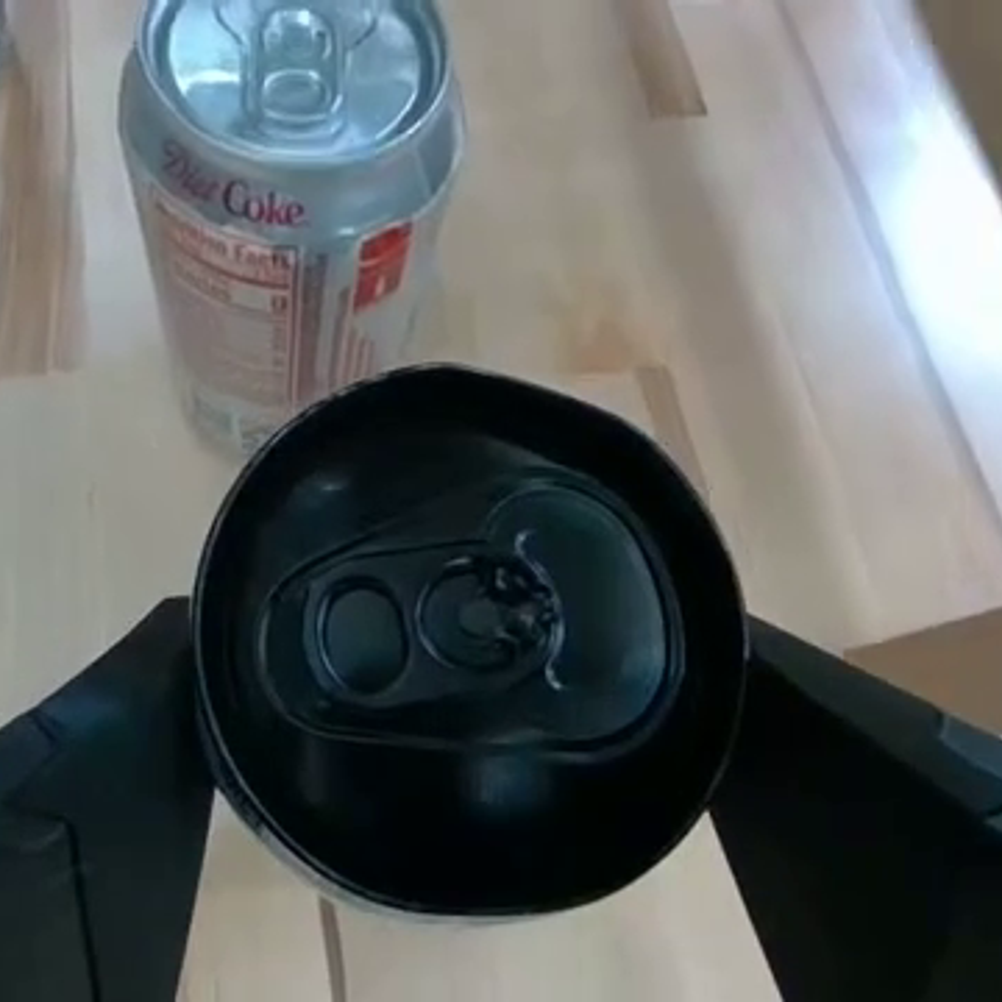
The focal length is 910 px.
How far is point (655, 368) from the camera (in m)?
0.28
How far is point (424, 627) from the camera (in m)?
0.09
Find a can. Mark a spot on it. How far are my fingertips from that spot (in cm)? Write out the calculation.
Where the fingertips would meet: pixel (480, 648), depth ≈ 10.9 cm
Can: pixel (290, 96), depth ≈ 15.4 cm
Ahead = object depth - fingertip depth = 15.4 - 10.9 = 4.5 cm
Right of the fingertips ≈ -2.8 cm
Down from the fingertips ≈ -8.6 cm
Total distance = √(ahead² + right² + down²) = √(4.5² + (-2.8)² + (-8.6)²) = 10.1 cm
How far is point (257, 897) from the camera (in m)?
0.22
